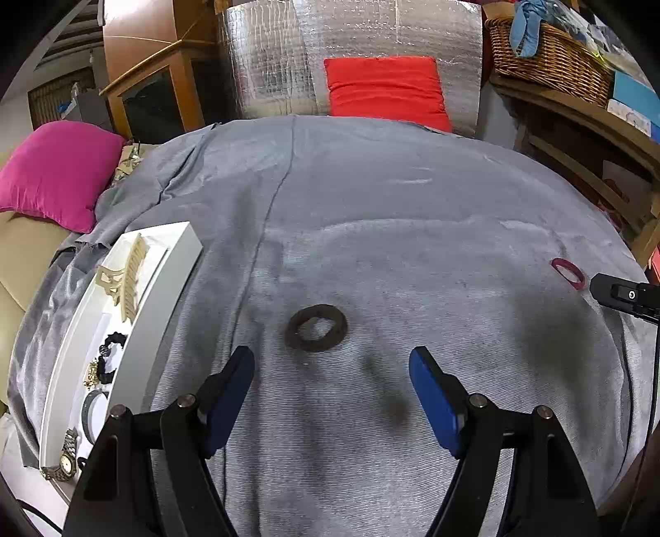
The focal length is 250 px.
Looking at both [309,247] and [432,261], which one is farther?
[309,247]

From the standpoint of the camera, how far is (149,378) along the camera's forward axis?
0.173 metres

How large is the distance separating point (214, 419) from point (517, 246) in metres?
0.314

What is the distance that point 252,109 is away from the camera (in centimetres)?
83.5

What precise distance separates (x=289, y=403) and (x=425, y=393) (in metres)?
0.101

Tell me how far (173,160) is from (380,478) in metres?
0.688

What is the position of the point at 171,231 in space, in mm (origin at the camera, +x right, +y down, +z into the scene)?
(-181, -59, 245)

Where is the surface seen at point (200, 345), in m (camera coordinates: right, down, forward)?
(-0.105, 0.050, 0.182)

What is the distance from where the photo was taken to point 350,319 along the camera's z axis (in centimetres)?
20.2

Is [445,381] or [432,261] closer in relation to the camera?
[445,381]

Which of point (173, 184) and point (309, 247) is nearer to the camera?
point (309, 247)

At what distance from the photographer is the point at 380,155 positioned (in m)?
0.457

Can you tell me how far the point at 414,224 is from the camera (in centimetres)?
27.7

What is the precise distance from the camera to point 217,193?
1.326 feet

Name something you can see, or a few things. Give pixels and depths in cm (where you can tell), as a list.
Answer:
- grey cloth (413, 231): 26.9 cm
- white tray (165, 289): 20.8 cm
- dark ring (317, 333)

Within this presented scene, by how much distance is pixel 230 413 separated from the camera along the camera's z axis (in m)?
0.079

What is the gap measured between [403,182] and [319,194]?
0.432 ft

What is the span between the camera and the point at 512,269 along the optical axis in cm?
21.4
